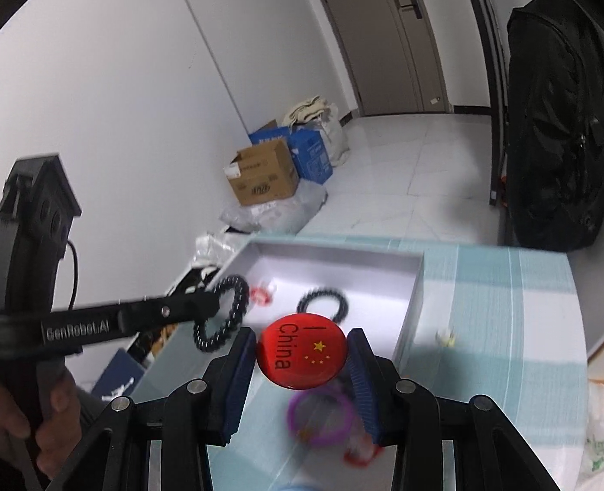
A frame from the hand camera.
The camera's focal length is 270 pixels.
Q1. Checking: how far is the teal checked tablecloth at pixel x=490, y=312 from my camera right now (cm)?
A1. Approximately 19.2 centimetres.

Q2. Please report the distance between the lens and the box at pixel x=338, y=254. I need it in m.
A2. Roughly 0.243 metres.

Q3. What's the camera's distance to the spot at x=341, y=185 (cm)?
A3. It's 137.1 centimetres away.

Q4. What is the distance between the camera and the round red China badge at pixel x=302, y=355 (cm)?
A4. Approximately 11.0 centimetres.

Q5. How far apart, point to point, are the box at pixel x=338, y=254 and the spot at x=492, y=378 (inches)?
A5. That's roughly 6.9 inches.

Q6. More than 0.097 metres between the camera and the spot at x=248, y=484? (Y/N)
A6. Y

